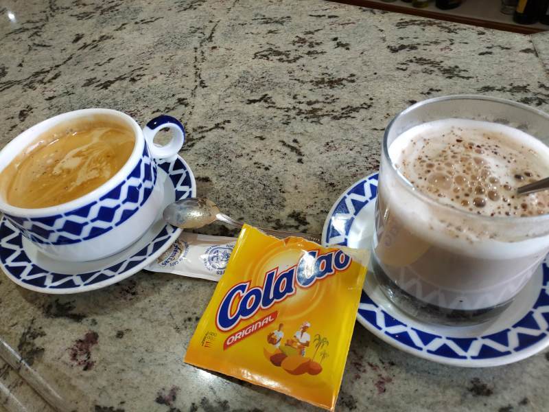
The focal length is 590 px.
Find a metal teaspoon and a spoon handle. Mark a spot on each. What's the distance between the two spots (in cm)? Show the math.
Metal teaspoon: at (211, 214), depth ≈ 35.9 cm
Spoon handle: at (268, 231), depth ≈ 34.9 cm
Difference in the image plane ≈ 3.6 cm
Depth difference = 35.9 - 34.9 = 1.0 cm
Straight-line distance = √(difference in the image plane² + depth difference²) = √(3.6² + 1.0²) = 3.7 cm
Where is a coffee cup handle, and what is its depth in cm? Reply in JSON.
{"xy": [158, 127], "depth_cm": 35.6}
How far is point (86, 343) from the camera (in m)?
0.318
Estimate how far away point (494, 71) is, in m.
0.467
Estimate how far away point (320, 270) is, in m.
0.318
